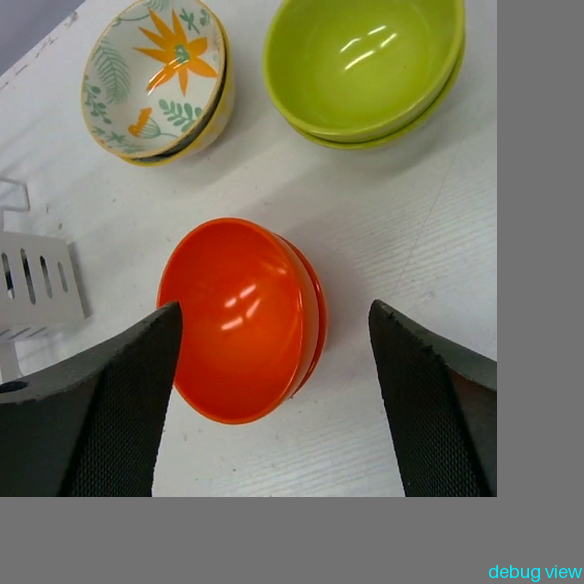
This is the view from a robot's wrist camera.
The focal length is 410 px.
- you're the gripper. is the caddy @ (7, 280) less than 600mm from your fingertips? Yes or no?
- Yes
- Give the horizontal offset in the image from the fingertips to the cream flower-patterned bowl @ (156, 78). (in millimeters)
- 98mm to the left
